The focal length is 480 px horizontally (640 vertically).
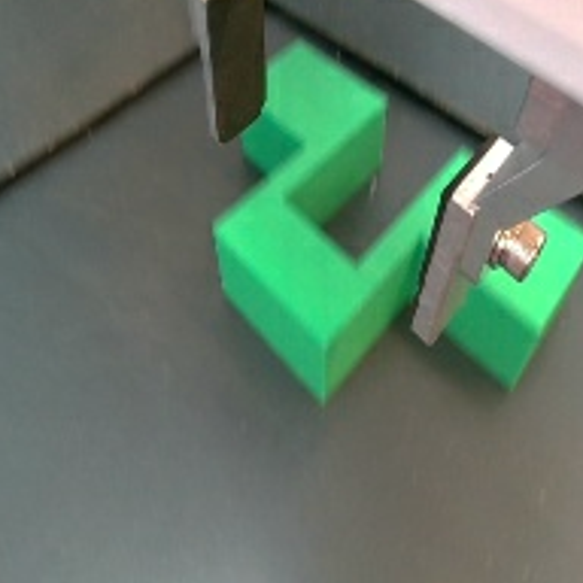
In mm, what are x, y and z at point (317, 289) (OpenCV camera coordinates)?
(9, 0, 173)

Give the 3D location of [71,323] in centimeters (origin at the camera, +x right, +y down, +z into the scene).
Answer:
(-9.5, 1.0, 20.5)

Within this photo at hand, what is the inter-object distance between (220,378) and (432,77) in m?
0.178

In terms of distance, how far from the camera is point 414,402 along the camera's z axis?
0.602 ft

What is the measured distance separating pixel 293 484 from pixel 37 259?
147mm

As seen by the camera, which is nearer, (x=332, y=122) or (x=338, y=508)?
(x=338, y=508)

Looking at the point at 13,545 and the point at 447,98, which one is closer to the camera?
the point at 13,545

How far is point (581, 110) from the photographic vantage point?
86 mm

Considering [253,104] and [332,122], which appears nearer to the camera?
[253,104]

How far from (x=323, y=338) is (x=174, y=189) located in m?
0.120

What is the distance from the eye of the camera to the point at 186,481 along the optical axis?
0.170 metres

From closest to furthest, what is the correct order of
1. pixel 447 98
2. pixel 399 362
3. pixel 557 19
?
pixel 557 19
pixel 399 362
pixel 447 98

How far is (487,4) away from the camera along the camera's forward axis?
0.069 meters

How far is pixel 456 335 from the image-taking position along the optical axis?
0.637 ft

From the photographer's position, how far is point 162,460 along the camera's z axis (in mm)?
174

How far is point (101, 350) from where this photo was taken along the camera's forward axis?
0.198m

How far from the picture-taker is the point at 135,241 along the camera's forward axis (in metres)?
0.228

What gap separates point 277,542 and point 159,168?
16.1 centimetres

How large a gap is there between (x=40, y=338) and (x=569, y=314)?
22.6 cm

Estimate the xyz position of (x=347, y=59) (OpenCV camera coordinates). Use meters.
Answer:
(0.036, -0.110, 0.300)

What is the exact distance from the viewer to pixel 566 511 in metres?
0.161

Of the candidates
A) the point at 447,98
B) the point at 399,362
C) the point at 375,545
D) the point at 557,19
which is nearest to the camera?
the point at 557,19

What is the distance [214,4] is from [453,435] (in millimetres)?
139
